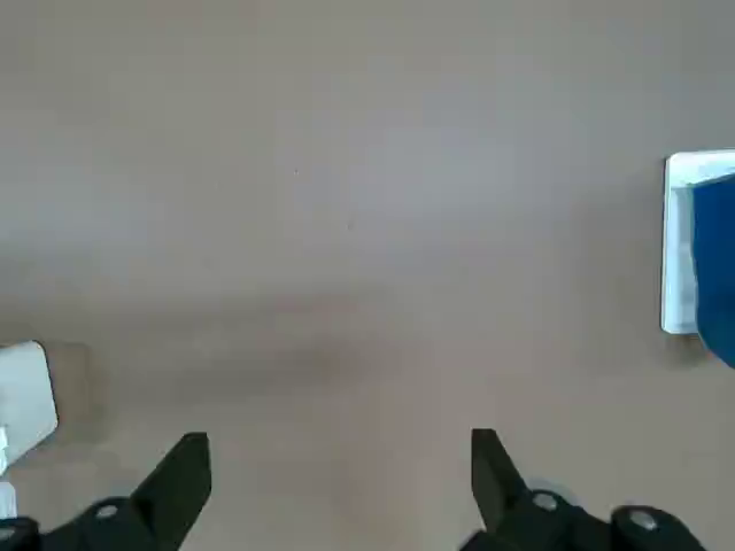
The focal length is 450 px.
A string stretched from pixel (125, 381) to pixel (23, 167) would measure 318 mm.
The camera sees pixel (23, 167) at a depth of 586 mm.
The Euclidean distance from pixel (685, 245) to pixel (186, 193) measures 668 mm.
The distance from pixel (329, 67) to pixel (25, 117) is 403 mm.
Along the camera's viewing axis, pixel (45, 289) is 606 mm out.
